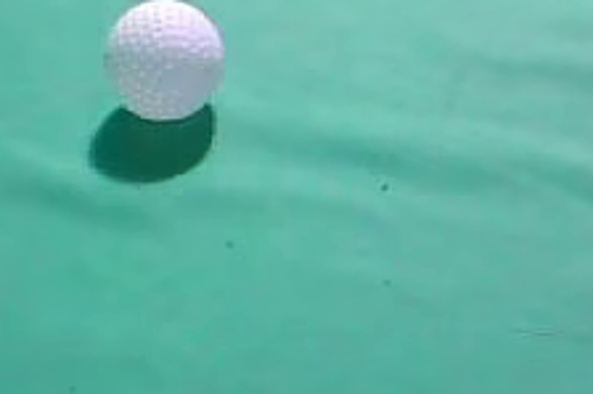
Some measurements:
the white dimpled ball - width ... 38 mm
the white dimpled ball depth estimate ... 411 mm
